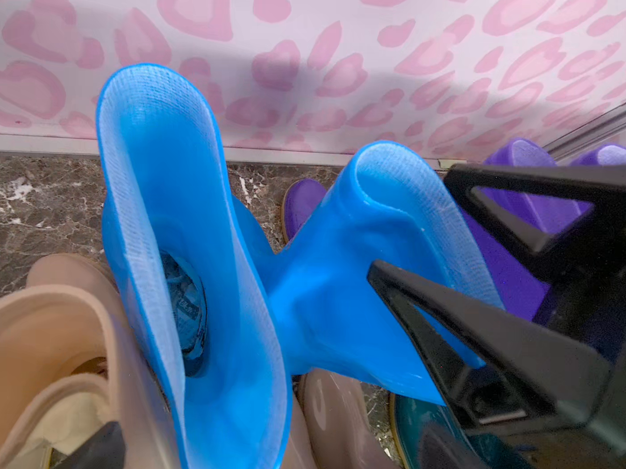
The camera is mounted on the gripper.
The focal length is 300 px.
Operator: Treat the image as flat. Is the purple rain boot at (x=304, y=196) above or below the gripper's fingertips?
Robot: above
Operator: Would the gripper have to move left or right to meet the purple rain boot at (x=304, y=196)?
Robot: right
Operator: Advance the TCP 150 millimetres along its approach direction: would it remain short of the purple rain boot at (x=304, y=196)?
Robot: yes
